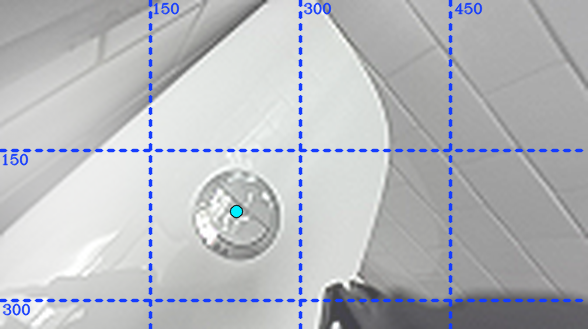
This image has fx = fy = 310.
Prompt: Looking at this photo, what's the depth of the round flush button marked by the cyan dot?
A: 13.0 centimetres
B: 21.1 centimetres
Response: B

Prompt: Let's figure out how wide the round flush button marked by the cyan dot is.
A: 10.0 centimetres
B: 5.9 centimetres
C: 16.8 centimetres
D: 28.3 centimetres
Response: B

